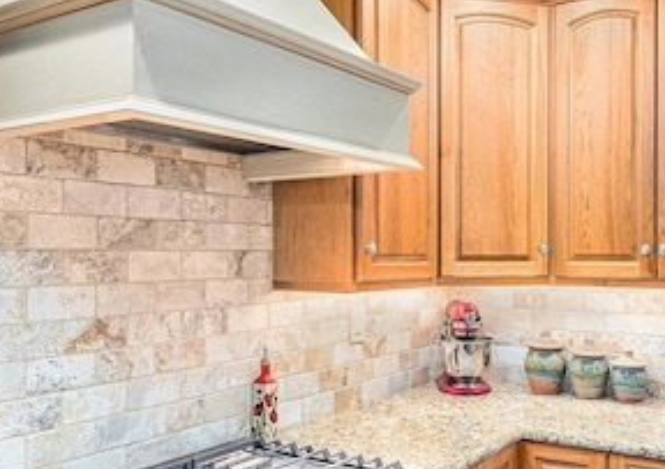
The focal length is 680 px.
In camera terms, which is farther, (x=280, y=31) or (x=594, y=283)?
(x=594, y=283)

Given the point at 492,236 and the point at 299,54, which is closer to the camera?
the point at 299,54

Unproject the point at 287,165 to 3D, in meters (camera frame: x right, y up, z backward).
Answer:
(-0.11, 0.19, -1.94)

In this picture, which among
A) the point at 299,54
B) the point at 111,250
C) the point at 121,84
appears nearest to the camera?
the point at 121,84

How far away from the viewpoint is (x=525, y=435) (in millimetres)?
2057

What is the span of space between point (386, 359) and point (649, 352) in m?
1.00

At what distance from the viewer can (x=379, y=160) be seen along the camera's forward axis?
64.6 inches

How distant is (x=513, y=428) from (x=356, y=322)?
0.68 metres

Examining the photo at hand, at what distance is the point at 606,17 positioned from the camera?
2.31 metres

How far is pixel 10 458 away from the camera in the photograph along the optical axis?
155 cm

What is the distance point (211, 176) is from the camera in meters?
2.00

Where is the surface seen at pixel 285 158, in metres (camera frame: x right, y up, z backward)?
(-0.12, 0.21, -1.95)

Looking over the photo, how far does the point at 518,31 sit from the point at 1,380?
1932 mm

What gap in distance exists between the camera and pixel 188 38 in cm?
125

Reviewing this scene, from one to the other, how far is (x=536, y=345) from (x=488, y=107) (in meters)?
0.96

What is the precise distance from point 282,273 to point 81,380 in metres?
0.65

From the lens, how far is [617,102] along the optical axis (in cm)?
227

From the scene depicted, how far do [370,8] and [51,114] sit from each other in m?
1.11

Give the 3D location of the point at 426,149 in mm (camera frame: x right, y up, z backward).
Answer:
(325, 281, -2278)

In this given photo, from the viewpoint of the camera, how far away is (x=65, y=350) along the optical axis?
1.66 m

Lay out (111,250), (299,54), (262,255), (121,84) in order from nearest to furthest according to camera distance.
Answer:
(121,84), (299,54), (111,250), (262,255)

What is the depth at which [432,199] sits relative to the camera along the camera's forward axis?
2.30 metres
